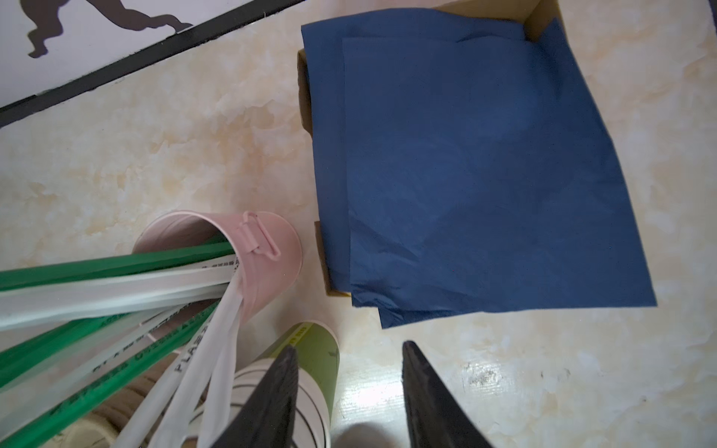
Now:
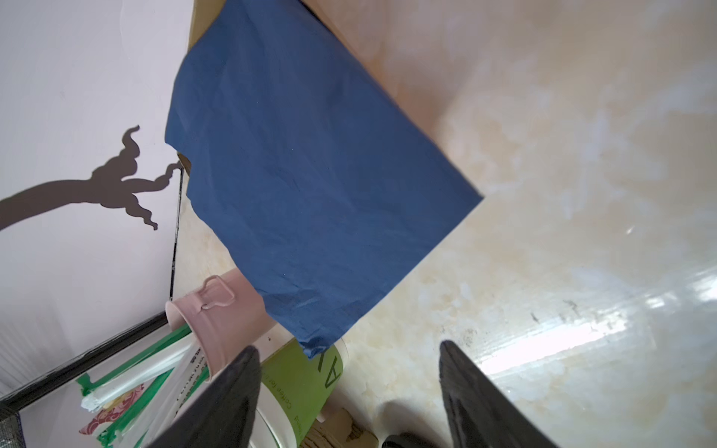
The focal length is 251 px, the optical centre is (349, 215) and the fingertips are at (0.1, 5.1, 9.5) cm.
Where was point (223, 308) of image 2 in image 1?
[267, 261]
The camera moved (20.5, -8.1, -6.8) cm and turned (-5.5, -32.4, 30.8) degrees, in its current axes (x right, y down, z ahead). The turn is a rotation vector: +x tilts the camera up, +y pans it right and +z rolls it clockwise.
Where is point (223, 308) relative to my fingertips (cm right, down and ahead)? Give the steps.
In image 1: (267, 261)
Lens distortion: small
Corrected for the turn = (267, 261) rotated by (5.5, 32.4, -30.8) degrees = (435, 234)
Shift in x = 435 - 223 = 212 px
Pixels from centre = 435 - 349 = 86 px
Depth = (focal length * move right - pixels from centre * move ahead) / shift = (251 * 20.5 - 86 * (-6.8)) / 212 = (5145.5 - (-584.8)) / 212 = 5730.3 / 212 = 27.0 cm
Right of the camera ≈ -13.5 cm
Down from the camera ≈ 9.3 cm
From the fingertips = (right, down, depth) - fingertips = (-13.5, 9.3, 27.0) - (0.1, 5.1, 9.5) = (-13.6, 4.2, 17.5) cm
Between the fingers? no
